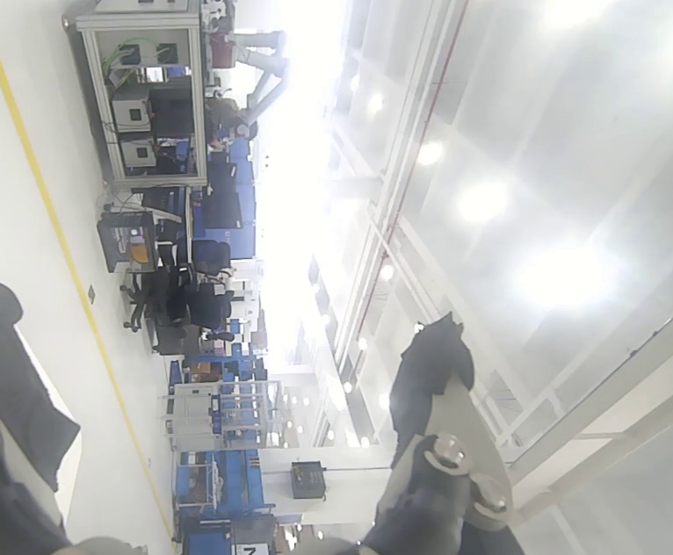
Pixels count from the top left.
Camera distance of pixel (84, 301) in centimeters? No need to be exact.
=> About 232 cm from the camera.
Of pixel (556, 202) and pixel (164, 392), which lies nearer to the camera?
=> Pixel (556, 202) sits closer.
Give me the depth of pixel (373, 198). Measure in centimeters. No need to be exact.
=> Roughly 640 cm.
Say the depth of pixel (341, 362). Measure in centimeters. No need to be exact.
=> Estimated at 696 cm.
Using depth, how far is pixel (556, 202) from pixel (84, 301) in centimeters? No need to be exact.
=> Estimated: 385 cm.
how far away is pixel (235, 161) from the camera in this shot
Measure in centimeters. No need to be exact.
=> It's 406 cm away.
